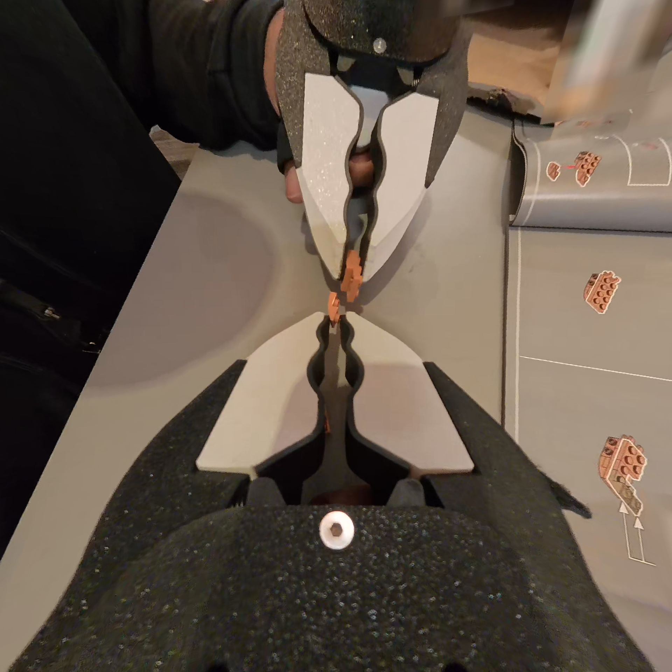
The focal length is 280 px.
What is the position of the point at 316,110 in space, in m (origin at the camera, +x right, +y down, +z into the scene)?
(-0.009, -0.105, 0.131)

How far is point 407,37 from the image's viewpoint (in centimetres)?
12.7

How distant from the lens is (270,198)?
0.251 metres

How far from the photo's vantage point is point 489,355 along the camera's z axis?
16.0 cm

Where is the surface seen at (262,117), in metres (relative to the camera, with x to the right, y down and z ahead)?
(-0.063, -0.189, 0.243)

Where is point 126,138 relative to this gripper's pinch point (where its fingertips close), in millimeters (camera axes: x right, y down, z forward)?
(-168, -149, 82)

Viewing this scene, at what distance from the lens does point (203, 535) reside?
0.049 metres

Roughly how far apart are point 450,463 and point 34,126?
11.13 inches

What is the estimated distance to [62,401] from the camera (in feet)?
0.619

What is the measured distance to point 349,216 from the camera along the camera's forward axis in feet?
0.728

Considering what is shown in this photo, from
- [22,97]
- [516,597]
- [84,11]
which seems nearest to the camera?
[516,597]

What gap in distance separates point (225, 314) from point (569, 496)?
0.218 metres

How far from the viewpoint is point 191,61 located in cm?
23.4

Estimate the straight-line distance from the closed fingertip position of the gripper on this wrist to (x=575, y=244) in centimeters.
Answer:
15.9

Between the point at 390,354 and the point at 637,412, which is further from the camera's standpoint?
the point at 637,412

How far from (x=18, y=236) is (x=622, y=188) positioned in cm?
34.0

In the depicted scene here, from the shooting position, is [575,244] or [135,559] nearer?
[135,559]

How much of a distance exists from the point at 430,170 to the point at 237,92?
200 mm

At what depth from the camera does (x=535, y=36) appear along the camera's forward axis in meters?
0.279

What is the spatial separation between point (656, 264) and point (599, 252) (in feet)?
0.090

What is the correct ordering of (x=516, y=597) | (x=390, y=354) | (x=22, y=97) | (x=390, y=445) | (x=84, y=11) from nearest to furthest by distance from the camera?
(x=516, y=597) < (x=390, y=445) < (x=390, y=354) < (x=22, y=97) < (x=84, y=11)

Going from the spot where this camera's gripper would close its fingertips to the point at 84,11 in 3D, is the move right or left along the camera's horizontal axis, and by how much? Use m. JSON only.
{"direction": "left", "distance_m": 0.189}

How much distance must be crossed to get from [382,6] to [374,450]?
18.2cm

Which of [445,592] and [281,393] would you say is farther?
[281,393]

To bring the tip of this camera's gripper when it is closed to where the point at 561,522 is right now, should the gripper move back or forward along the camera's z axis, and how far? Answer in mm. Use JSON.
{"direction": "back", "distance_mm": 89}

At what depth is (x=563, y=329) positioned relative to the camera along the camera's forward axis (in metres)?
0.155

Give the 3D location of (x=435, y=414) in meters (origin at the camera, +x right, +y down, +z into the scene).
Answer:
(0.027, 0.022, 0.077)
